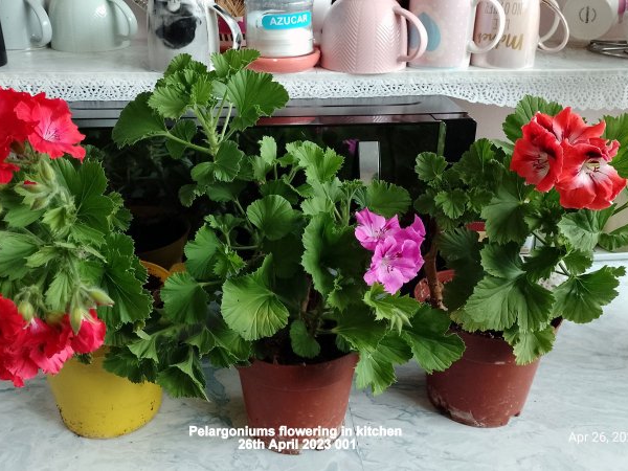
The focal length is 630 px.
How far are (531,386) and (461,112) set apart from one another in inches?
16.4

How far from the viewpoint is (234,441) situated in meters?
0.84

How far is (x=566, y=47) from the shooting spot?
1.12 metres

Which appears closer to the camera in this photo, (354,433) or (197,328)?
(197,328)

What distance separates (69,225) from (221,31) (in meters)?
0.53

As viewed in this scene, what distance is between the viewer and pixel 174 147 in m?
0.75

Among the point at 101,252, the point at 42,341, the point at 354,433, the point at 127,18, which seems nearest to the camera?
the point at 42,341

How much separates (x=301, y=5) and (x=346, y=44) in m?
0.09

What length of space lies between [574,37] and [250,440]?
85 cm

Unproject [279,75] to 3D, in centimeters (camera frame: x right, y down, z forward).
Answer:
(-5, -23, 93)

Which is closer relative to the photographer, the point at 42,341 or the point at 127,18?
the point at 42,341

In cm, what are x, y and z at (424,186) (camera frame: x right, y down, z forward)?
(16, -7, 95)

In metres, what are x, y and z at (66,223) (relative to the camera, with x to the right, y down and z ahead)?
(-0.24, -0.01, 0.59)

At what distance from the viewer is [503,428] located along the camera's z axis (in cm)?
88

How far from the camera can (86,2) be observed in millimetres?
1001

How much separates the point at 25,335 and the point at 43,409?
0.41 m

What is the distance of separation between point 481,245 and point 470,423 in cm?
27

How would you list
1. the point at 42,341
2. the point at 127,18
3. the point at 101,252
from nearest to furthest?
the point at 42,341, the point at 101,252, the point at 127,18

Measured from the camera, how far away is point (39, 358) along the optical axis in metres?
0.53

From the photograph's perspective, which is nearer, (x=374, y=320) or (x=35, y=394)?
(x=374, y=320)

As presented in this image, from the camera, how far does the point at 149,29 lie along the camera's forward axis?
924 millimetres

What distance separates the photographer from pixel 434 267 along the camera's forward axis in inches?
34.6

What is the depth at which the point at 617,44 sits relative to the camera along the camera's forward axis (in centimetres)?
111
